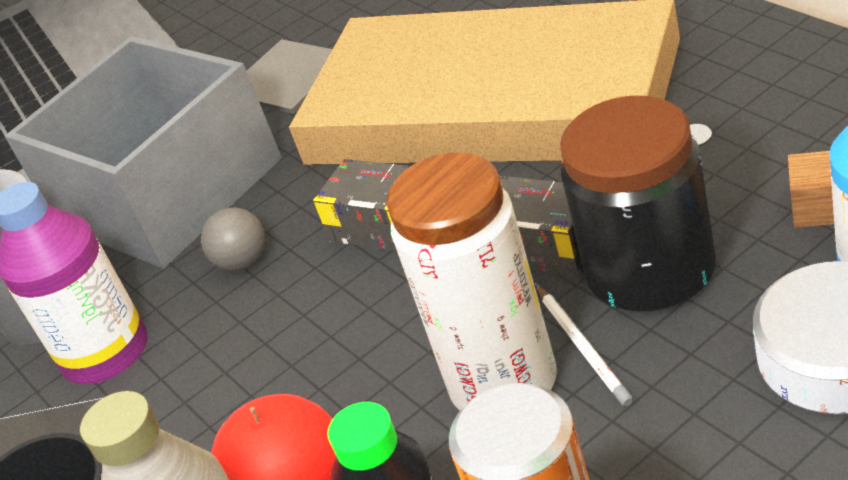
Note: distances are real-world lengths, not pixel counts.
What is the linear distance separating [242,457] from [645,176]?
257mm

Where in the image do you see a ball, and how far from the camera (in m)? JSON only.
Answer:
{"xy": [233, 239], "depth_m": 0.865}

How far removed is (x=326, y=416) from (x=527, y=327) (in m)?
0.117

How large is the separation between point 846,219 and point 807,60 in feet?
0.759

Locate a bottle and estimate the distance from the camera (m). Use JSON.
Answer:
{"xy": [67, 288], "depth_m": 0.798}

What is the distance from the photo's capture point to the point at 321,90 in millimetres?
969

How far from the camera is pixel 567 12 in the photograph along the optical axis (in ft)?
3.162

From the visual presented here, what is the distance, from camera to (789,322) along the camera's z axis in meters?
0.689

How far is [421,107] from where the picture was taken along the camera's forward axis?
920 millimetres

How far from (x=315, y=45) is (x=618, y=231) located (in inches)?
17.50

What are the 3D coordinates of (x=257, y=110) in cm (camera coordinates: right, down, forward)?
(-12.0, -9.3, 95.0)

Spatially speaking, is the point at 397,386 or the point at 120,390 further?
the point at 120,390

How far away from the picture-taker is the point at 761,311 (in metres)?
0.699

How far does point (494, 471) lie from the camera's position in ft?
1.766

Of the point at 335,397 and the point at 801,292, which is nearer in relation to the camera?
the point at 801,292

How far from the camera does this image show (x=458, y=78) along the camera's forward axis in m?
0.936

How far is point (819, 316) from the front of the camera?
2.253 feet

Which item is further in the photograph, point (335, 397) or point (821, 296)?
point (335, 397)

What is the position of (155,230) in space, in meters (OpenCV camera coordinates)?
(-0.184, -0.006, 0.903)
